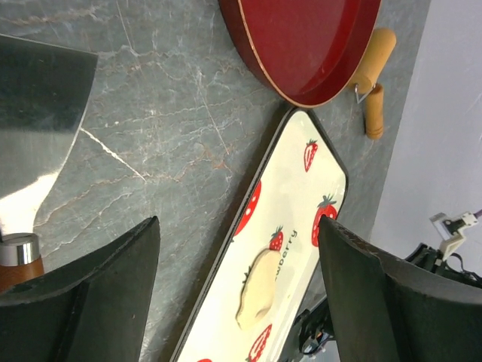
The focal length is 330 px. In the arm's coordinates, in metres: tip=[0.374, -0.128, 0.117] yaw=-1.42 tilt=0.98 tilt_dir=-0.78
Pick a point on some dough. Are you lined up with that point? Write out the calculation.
Dough: at (257, 294)
Spot straight below the gripper: (113, 172)
Offset right in the picture: about 0.166 m
Offset up in the picture: about -0.205 m
Picture right, in the arm's axes = (cos(yaw), sin(yaw)) = (cos(-1.42), sin(-1.42)) = (0.150, -0.989)
Picture up, in the arm's axes = (-sin(yaw), cos(yaw)) = (0.989, 0.150)
Move = offset right * picture right + offset up * picture up = 0.166 * (0.150, -0.989) + (-0.205) * (0.989, 0.150) = (-0.178, -0.195) m
New position = tip + move = (0.374, -0.128) + (-0.178, -0.195) = (0.196, -0.323) m
Length of the move = sqrt((-0.178)^2 + (-0.195)^2) = 0.264 m
Lined up (within 0.02 m)? 0.264 >= 0.02, so no
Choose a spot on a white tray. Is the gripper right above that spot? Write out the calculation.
White tray: at (291, 188)
Spot straight below the gripper: (113, 172)
Offset right in the picture: about 0.231 m
Offset up in the picture: about -0.082 m
Picture right, in the arm's axes = (cos(yaw), sin(yaw)) = (cos(-1.42), sin(-1.42)) = (0.150, -0.989)
Picture up, in the arm's axes = (-sin(yaw), cos(yaw)) = (0.989, 0.150)
Move = offset right * picture right + offset up * picture up = 0.231 * (0.150, -0.989) + (-0.082) * (0.989, 0.150) = (-0.046, -0.241) m
New position = tip + move = (0.374, -0.128) + (-0.046, -0.241) = (0.328, -0.369) m
Length of the move = sqrt((-0.046)^2 + (-0.241)^2) = 0.245 m
Lined up (within 0.02 m)? 0.245 >= 0.02, so no
